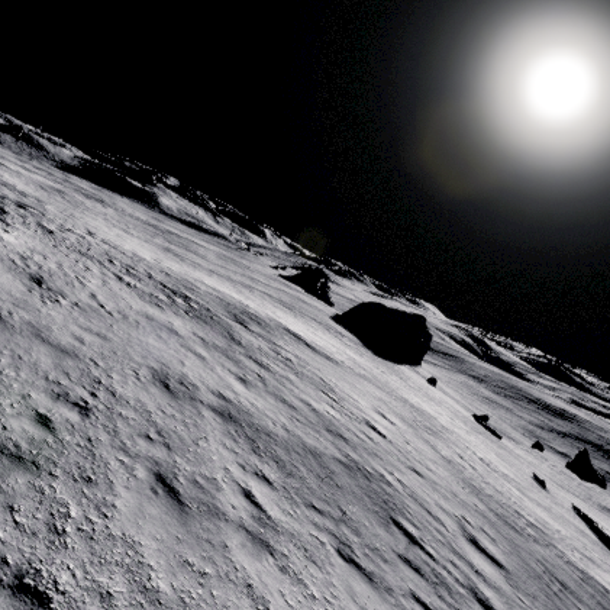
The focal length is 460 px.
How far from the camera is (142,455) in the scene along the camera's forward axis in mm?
8264

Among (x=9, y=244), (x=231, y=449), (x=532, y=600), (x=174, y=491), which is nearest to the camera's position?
(x=174, y=491)

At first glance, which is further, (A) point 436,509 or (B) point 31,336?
(A) point 436,509

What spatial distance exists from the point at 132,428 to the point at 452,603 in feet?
25.2

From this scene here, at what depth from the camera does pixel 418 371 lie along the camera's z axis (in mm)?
65840

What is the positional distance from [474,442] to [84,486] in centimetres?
3053

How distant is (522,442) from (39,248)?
65154 mm

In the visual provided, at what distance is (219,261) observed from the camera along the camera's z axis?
224 feet

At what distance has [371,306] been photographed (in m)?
72.7

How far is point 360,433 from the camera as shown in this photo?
17.3 metres

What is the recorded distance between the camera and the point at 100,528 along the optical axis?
6.19 metres

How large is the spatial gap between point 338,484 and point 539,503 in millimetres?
19534

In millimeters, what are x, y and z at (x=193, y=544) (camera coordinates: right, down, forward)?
(-1726, 3609, 6994)

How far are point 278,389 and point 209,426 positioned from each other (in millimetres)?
6187

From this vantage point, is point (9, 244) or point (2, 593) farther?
point (9, 244)

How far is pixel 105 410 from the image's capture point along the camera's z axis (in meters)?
8.89

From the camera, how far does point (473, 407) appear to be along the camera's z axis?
70.1m

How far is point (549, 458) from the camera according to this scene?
6615 centimetres

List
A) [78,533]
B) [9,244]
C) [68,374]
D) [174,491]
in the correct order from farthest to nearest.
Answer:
[9,244]
[68,374]
[174,491]
[78,533]

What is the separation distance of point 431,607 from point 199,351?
967 centimetres

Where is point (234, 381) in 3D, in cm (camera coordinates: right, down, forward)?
(-238, 248, 1491)

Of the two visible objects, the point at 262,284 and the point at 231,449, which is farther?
the point at 262,284

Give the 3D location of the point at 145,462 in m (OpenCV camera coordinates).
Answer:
(-2.89, 2.83, 8.12)
